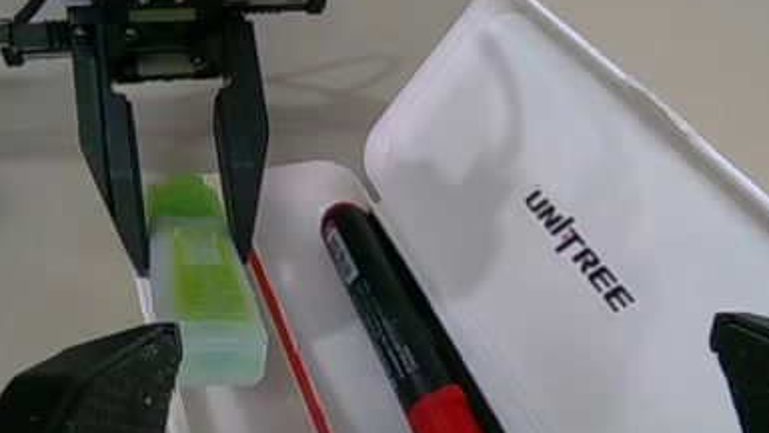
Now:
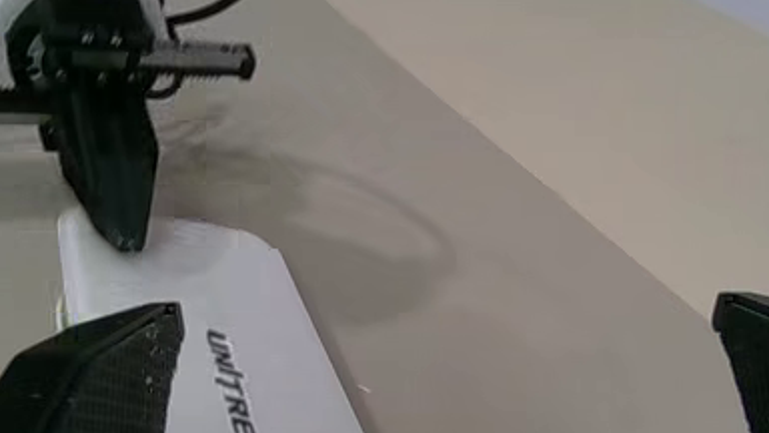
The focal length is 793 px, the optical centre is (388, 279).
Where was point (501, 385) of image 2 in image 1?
hidden
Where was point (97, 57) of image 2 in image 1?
moved
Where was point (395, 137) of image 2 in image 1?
hidden
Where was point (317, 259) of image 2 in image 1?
hidden
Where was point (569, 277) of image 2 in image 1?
[748, 151]
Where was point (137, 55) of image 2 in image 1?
moved
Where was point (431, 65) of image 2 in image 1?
out of view
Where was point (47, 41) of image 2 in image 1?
moved
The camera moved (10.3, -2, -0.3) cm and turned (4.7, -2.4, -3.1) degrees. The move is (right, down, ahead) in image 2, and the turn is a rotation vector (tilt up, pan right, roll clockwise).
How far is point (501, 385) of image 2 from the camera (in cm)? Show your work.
Same point in image 1: hidden, so can't triangulate
Depth ~ 30.5 cm
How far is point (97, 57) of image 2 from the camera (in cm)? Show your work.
Same point in image 1: it moved, so can't triangulate
Depth ~ 28.1 cm
